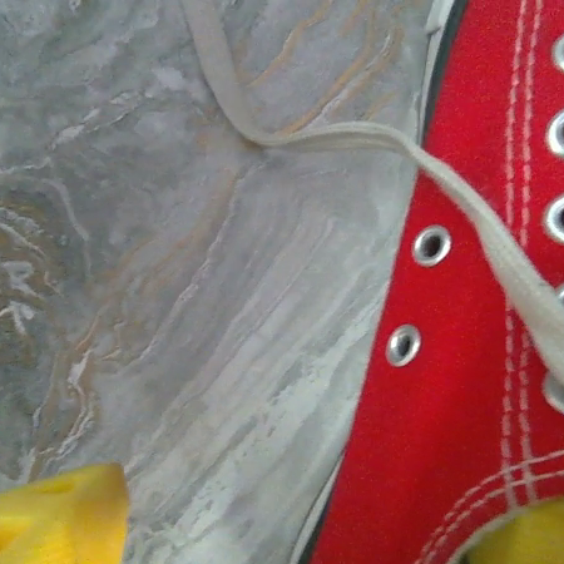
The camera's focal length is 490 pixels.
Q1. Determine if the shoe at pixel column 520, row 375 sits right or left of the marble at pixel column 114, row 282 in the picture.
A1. Right

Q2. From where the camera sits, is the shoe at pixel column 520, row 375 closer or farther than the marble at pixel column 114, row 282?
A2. Closer

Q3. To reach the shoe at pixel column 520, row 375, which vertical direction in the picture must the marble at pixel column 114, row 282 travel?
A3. Down

